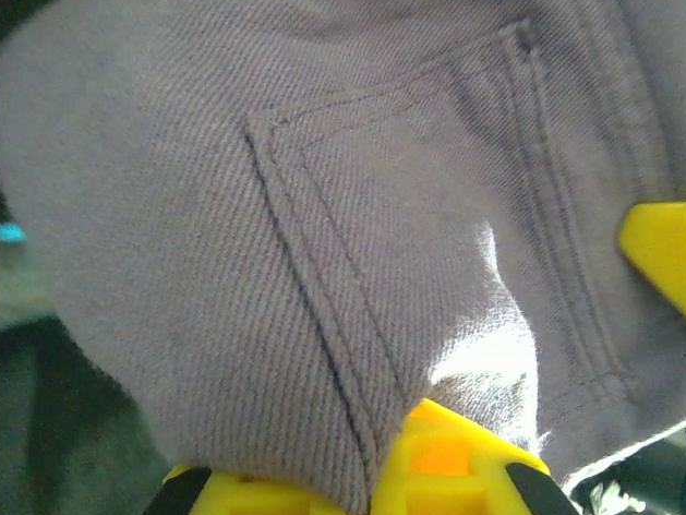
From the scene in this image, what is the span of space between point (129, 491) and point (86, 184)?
0.22m

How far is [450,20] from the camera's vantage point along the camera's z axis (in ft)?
0.38

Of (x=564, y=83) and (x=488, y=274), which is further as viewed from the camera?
(x=564, y=83)

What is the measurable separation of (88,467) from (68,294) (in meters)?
0.20

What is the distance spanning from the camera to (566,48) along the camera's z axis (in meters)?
0.13

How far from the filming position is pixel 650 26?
0.13m

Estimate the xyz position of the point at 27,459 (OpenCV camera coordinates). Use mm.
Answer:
(-155, 100, 210)

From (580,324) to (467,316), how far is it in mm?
98

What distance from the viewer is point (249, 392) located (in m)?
0.06

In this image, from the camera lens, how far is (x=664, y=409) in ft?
0.50

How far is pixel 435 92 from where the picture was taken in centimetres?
11.7

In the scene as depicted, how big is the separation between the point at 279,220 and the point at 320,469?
0.04 metres

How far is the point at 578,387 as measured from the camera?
15.2cm

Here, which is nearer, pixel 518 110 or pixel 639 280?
pixel 518 110

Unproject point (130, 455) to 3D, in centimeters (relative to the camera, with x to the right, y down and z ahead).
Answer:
(-11.5, 10.7, 23.1)

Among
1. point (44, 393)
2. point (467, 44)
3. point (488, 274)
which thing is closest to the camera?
point (488, 274)

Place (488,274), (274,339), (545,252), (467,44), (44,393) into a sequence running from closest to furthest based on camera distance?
(274,339) < (488,274) < (467,44) < (545,252) < (44,393)

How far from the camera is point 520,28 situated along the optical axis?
12.4 cm

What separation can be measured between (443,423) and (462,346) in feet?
0.05

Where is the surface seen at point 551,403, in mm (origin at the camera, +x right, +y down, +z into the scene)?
(74, 52, 150)

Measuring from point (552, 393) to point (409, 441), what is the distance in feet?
0.34

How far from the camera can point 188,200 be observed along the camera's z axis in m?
0.07
